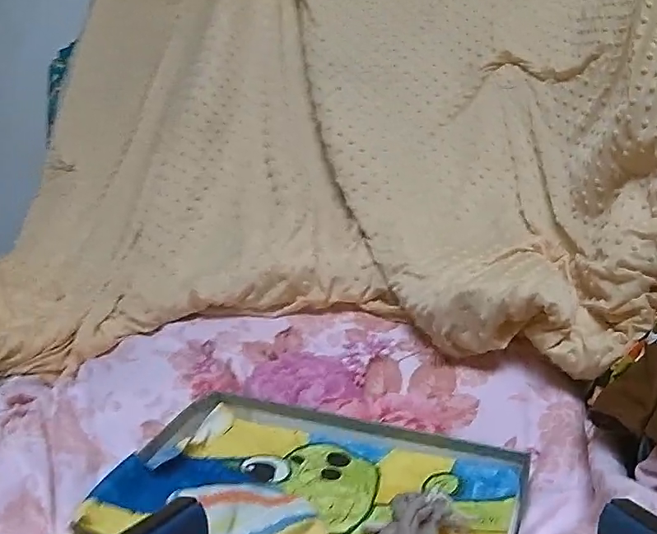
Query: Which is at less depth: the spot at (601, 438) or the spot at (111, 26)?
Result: Pretty sure it's the spot at (601, 438).
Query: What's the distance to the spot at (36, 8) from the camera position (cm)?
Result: Its depth is about 128.3 cm.
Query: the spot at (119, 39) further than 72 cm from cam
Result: yep
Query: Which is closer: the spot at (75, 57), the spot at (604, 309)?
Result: Pretty sure it's the spot at (604, 309).
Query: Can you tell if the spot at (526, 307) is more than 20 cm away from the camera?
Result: yep
